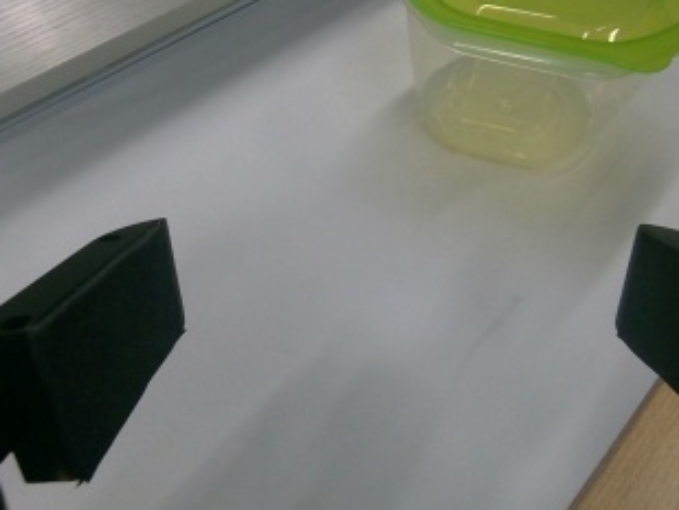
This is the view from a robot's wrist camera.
- Hey, which is nearer the camera, the container at (x=561, y=64) or point (x=576, y=308)? Reply in plain English.
- The container at (x=561, y=64), I think.
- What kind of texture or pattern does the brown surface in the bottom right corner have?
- a wood grain
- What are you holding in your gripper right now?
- I'm not holding anything; my gripper is open and empty.
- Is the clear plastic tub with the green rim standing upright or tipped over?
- The tub is standing upright.
- Is point (x=550, y=86) nearer to the camera than point (x=550, y=251), or the other way round? Reply in plain English.
- Point (x=550, y=251) sits closer.
